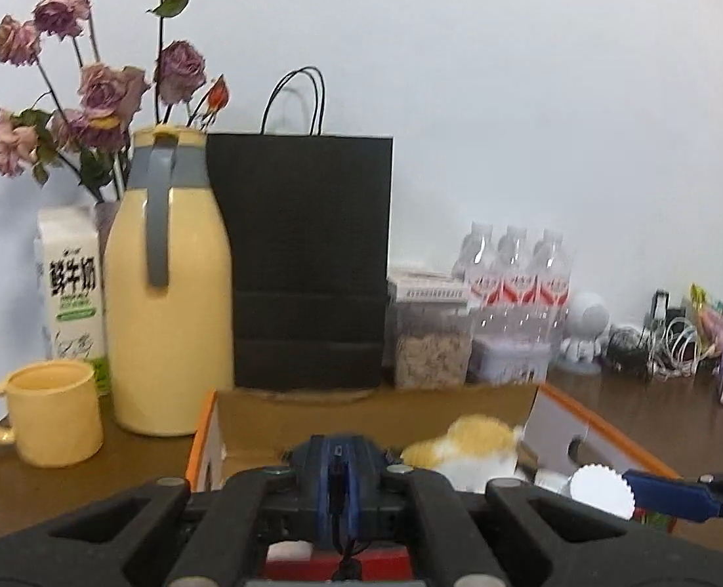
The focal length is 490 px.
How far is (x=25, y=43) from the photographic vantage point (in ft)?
1.382

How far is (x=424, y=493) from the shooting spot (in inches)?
3.56

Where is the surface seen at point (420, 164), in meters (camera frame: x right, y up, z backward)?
(0.090, 0.194, -0.714)

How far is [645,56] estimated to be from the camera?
0.734 metres

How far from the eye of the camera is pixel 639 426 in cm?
53.5

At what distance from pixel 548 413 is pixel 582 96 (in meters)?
0.573

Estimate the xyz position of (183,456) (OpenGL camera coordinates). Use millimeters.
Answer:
(-168, -153, -422)

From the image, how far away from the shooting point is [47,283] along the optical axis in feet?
1.572

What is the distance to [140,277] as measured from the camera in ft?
1.397

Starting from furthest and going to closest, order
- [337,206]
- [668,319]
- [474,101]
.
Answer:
1. [668,319]
2. [474,101]
3. [337,206]

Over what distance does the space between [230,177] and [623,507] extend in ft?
1.780

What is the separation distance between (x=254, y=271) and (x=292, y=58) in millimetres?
325

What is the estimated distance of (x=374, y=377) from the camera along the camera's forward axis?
62.8 cm

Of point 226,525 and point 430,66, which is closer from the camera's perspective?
point 226,525

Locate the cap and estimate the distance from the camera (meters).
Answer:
(601, 488), 0.195 meters

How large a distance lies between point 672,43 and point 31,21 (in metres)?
1.073

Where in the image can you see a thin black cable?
[346, 551]

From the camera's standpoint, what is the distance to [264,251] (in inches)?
23.57

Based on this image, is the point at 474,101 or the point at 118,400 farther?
the point at 474,101
